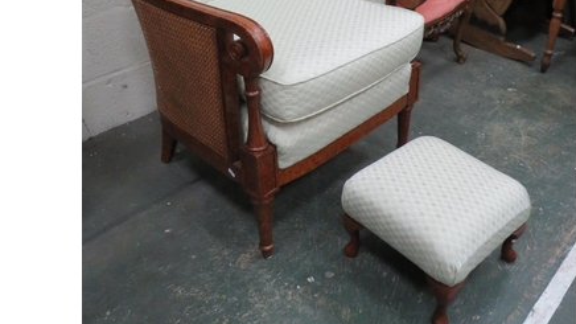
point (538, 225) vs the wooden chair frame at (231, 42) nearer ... the wooden chair frame at (231, 42)
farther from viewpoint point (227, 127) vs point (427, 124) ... point (427, 124)
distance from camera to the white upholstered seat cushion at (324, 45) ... 2.14 m
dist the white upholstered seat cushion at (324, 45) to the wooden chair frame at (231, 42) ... 0.28 m
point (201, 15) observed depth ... 1.99 m
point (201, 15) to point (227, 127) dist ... 0.31 m
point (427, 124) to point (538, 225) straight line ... 0.57 m
